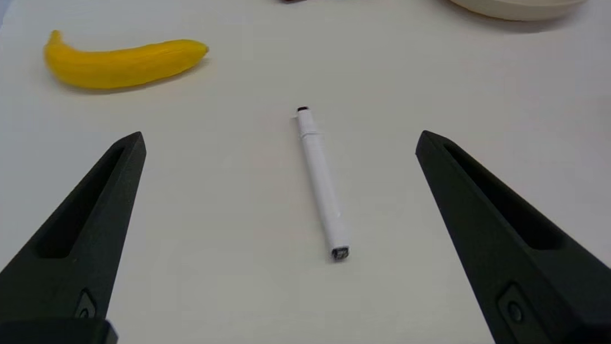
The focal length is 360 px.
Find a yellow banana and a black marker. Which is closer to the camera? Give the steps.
Yellow banana: at (119, 64), depth ≈ 38.3 cm
Black marker: at (322, 181), depth ≈ 31.9 cm
Comparison: 31.9 < 38.3
Closer to the camera: black marker
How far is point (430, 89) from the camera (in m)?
0.384
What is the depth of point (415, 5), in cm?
47.8
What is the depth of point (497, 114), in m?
0.360
